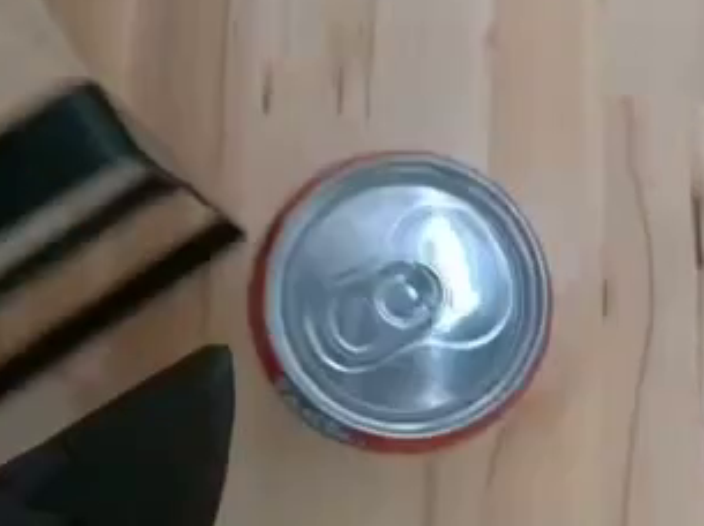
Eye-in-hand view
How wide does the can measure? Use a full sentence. The span of the can from edge to edge is 0.057 metres.
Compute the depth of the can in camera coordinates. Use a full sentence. The camera is separated from the can by 0.137 metres.
